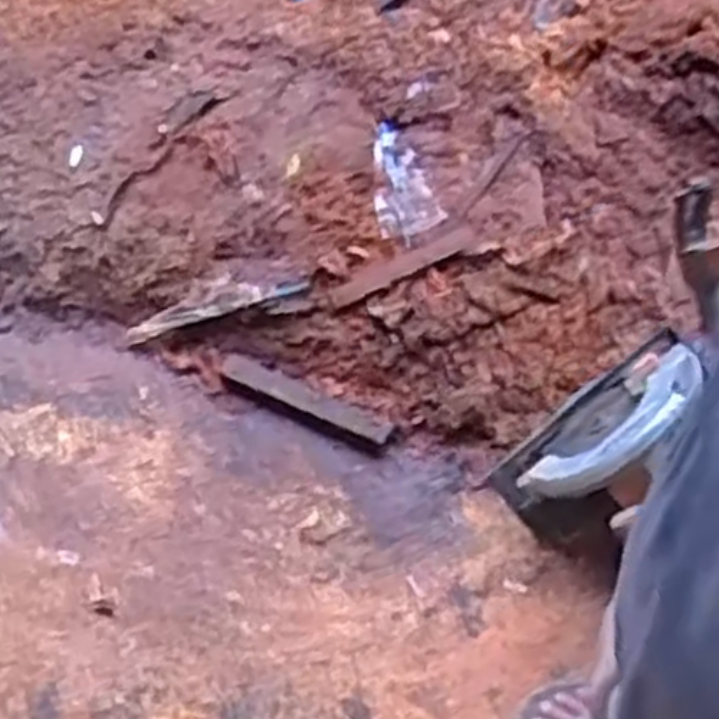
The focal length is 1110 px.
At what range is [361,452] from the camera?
1563 mm

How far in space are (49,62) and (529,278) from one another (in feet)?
2.668

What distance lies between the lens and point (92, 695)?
1.409 meters

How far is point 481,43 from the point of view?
1.629 metres

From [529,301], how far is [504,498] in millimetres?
269

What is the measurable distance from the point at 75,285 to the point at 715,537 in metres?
1.417

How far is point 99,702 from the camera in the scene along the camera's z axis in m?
1.402

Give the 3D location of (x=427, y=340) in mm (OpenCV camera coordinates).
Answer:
(94, -26, 1543)

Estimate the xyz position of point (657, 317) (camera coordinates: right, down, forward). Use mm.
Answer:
(397, -56, 1499)

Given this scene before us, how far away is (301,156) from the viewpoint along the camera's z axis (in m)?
1.621

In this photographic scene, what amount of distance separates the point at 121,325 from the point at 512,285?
1.910 ft

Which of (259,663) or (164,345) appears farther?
(164,345)

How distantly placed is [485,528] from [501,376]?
0.210m

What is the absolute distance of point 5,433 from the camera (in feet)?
5.179

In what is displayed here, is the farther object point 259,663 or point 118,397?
point 118,397

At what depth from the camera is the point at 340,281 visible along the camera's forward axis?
1.568 m

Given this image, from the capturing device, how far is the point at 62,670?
1426 millimetres

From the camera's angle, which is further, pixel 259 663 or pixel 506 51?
pixel 506 51

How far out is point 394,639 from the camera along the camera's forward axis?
1.425 m

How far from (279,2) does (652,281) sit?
2.337 ft

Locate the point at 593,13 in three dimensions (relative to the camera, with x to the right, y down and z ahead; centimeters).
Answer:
(33.0, -49.0, 160.6)
